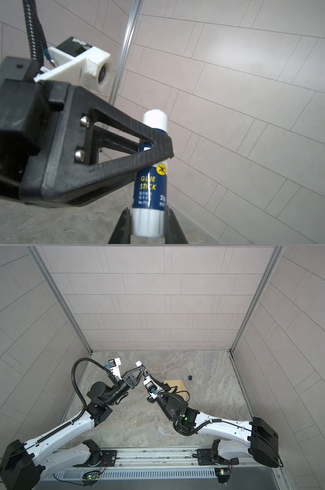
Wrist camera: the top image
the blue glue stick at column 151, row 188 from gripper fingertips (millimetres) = 18
